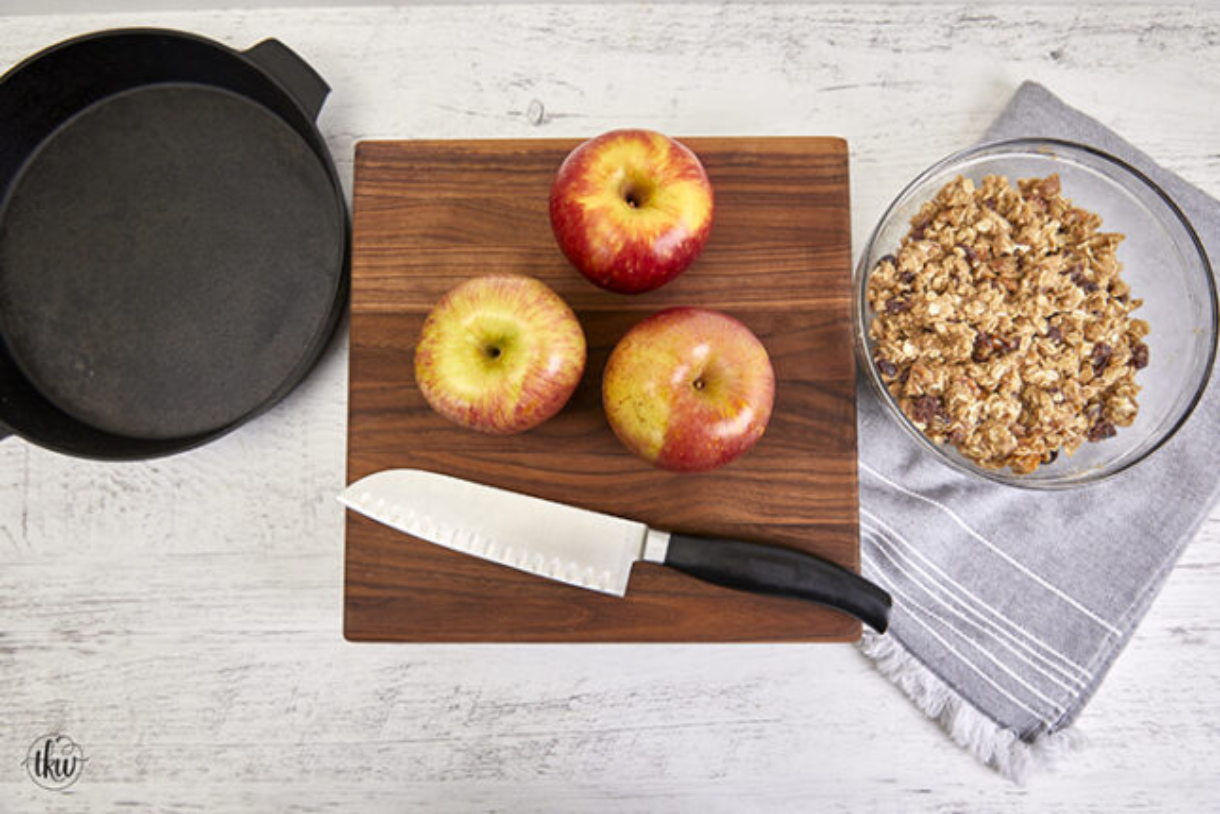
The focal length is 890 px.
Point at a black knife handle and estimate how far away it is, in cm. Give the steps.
Location: (779, 575)
Edge pixels: (669, 544), (892, 603)
Size in pixels = √((892 − 669)² + (603 − 544)²) = 231 px
Physical size ≈ 12.1 cm
Distance = focal length × physical size / size in pixels = 890 × 12.1 / 231 = 46.6 cm
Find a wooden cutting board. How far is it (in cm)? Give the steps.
Location: (578, 448)
Edge pixels: (352, 414), (850, 369)
Size in pixels = √((850 − 352)² + (414 − 369)²) = 500 px
Physical size ≈ 28.3 cm
Distance = focal length × physical size / size in pixels = 890 × 28.3 / 500 = 50.4 cm
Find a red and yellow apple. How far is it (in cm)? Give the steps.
Location: (499, 354)
Edge pixels: (416, 378), (582, 331)
Size in pixels = √((582 − 416)² + (378 − 331)²) = 173 px
Physical size ≈ 8.6 cm
Distance = focal length × physical size / size in pixels = 890 × 8.6 / 173 = 44.2 cm
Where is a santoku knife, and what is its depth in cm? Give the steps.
Location: (597, 541)
Edge pixels: (340, 495), (888, 601)
Size in pixels = √((888 − 340)² + (601 − 495)²) = 558 px
Physical size ≈ 29.6 cm
Distance = focal length × physical size / size in pixels = 890 × 29.6 / 558 = 47.2 cm
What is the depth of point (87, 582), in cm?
59.7
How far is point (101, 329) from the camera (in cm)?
58.4
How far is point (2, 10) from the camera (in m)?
0.627
